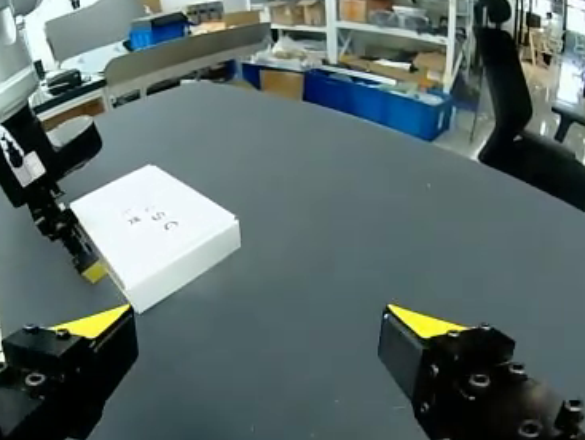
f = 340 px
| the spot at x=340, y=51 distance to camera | 289 centimetres. |
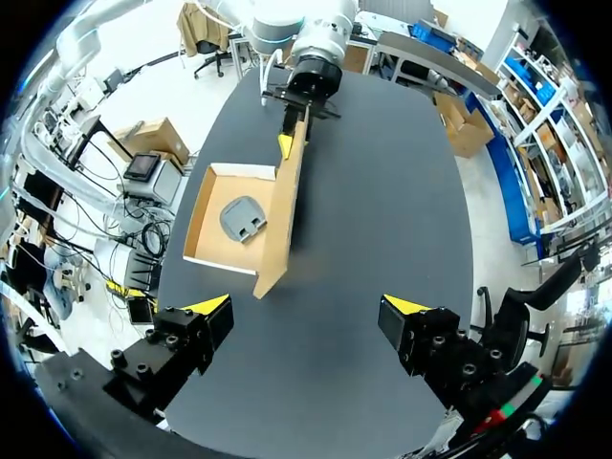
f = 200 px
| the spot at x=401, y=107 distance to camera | 51 centimetres. |
